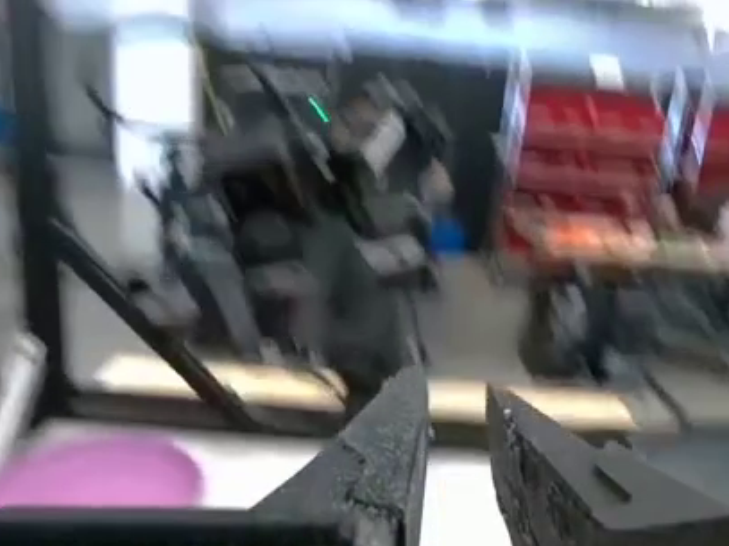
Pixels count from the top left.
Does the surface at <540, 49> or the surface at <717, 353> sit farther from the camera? surface at <540, 49>
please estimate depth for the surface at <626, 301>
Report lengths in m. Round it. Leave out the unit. 2.8
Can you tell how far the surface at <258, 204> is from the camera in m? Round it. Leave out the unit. 0.3
